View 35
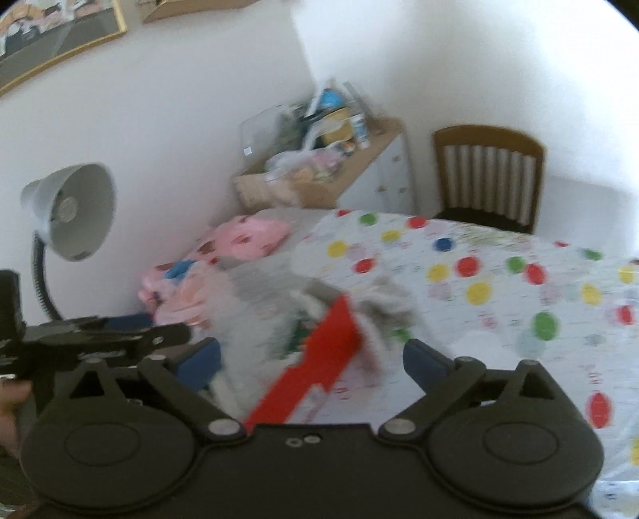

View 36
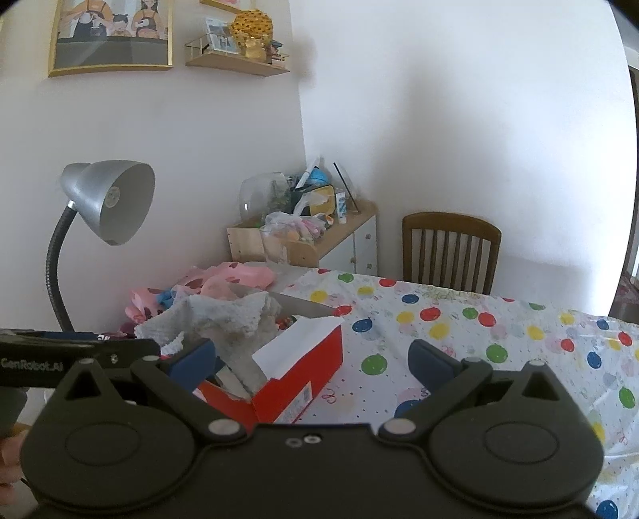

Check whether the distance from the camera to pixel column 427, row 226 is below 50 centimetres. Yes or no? No.
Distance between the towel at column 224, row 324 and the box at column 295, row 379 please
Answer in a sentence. My estimate is 11.8 centimetres.
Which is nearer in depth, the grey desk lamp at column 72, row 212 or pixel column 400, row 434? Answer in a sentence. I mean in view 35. Pretty sure it's pixel column 400, row 434.
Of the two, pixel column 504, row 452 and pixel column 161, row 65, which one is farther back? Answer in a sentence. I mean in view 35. Pixel column 161, row 65 is more distant.
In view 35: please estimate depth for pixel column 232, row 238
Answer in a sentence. It's 72.6 centimetres away.
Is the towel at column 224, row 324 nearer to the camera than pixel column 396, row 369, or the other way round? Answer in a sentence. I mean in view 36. The nearer one is the towel at column 224, row 324.
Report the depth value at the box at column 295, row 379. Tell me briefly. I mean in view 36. Roughly 35.6 centimetres from the viewpoint.
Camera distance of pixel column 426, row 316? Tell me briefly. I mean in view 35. 41.2 centimetres.
